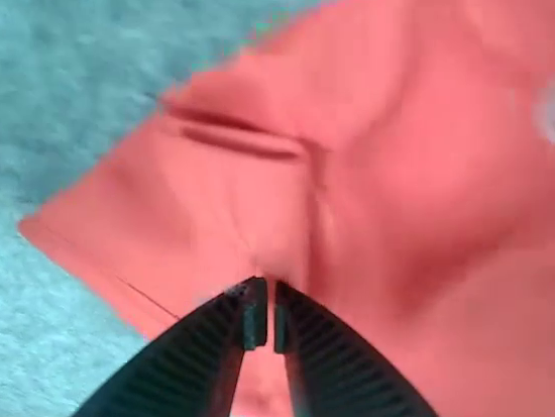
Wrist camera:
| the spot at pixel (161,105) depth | 4.8 in |
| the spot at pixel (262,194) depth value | 5.0 in |
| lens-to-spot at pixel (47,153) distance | 5.3 in |
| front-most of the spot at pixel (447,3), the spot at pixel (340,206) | the spot at pixel (447,3) |
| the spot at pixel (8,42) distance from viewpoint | 4.6 in |
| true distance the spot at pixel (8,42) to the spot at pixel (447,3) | 4.2 in |
